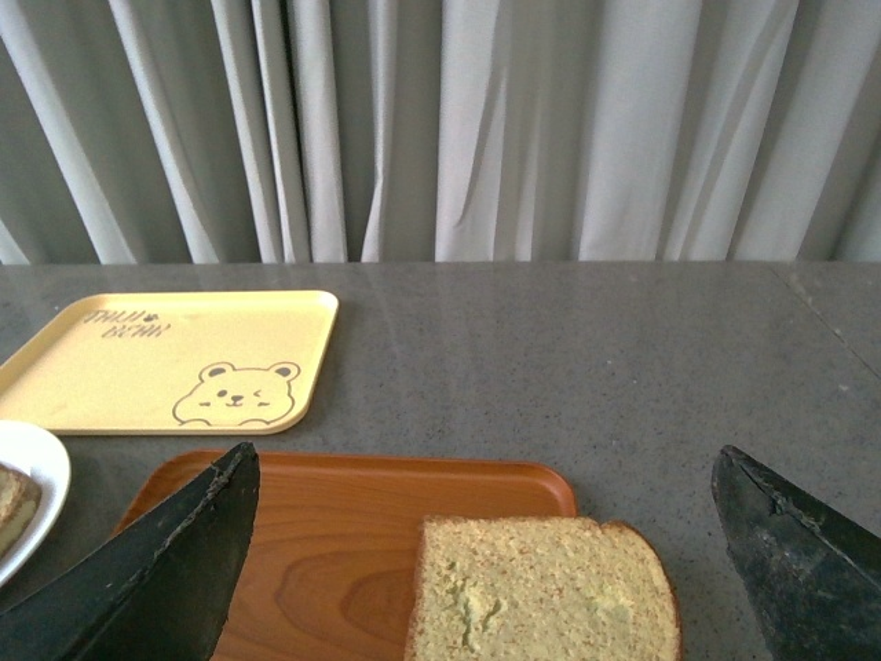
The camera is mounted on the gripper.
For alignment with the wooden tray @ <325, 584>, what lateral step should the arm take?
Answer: 3 inches to the left.
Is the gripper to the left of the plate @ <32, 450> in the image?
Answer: No.
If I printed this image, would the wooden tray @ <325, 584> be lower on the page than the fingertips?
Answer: Yes.
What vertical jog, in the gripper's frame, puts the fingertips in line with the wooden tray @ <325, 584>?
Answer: 9 inches down.
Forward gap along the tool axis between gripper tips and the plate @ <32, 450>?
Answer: About 9 inches.
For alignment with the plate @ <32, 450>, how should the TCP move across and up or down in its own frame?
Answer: 12 inches to the left and 8 inches down.
